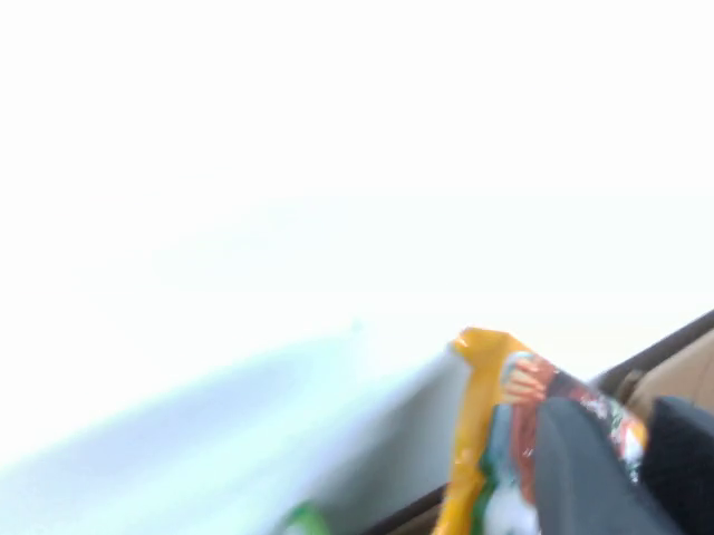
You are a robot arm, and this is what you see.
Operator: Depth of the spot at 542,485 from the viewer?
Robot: Roughly 105 millimeters.
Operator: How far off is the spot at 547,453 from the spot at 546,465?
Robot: Roughly 2 millimeters.
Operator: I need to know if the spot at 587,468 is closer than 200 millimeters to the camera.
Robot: Yes.
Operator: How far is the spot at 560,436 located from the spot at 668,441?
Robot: Roughly 22 millimeters.
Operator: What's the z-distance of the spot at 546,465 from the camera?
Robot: Roughly 104 millimeters.
